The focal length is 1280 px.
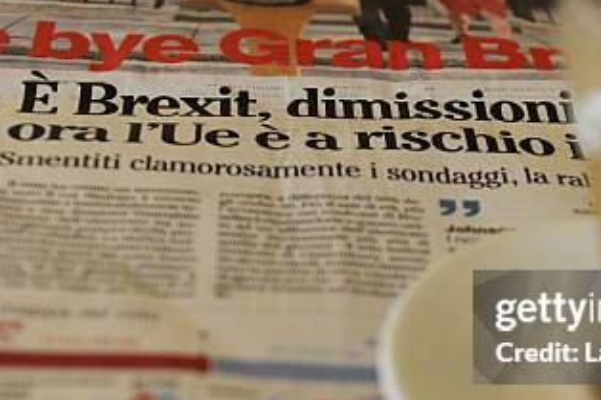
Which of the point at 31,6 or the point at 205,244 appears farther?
the point at 31,6

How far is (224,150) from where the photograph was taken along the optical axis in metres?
0.43

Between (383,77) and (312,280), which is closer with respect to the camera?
(312,280)

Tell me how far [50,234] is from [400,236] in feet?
0.34

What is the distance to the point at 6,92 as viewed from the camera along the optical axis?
1.51 ft

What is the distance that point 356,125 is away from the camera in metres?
0.45

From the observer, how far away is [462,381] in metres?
0.31

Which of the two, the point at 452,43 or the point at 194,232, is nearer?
the point at 194,232

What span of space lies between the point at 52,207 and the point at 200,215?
0.04 meters

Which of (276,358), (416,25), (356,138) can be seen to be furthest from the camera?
(416,25)

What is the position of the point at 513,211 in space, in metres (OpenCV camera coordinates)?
(0.07, 0.00, 0.40)

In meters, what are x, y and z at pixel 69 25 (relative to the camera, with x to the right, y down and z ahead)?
(-0.09, -0.07, 0.51)

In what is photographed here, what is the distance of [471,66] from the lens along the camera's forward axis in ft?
1.62

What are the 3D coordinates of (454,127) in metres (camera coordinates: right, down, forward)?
(0.05, -0.03, 0.45)

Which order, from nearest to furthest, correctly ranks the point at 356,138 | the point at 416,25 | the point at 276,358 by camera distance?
the point at 276,358 < the point at 356,138 < the point at 416,25

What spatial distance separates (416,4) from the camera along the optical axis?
0.54 metres

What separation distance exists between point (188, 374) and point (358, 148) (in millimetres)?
132

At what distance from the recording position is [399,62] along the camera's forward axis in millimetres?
496

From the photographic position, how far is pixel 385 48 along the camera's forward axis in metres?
0.51

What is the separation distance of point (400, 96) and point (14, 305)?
18 centimetres

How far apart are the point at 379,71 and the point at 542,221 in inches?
4.5

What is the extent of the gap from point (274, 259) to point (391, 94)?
0.12 metres

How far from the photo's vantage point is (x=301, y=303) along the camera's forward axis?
0.36 m
